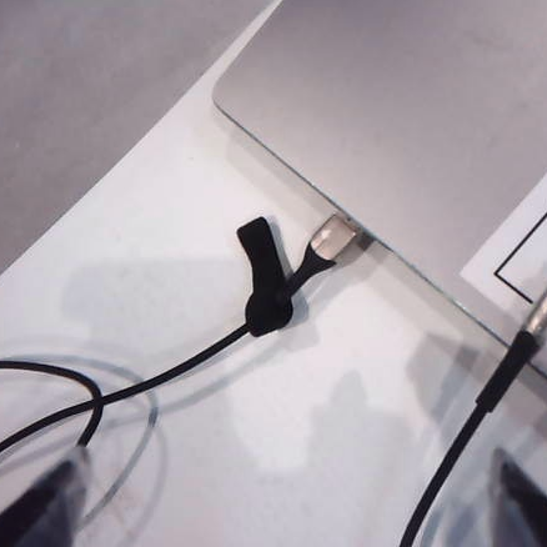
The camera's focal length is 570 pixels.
What forward advance puts the fingertips level with the silvery plug @ (335, 241) in metres? Digits only.
0.117

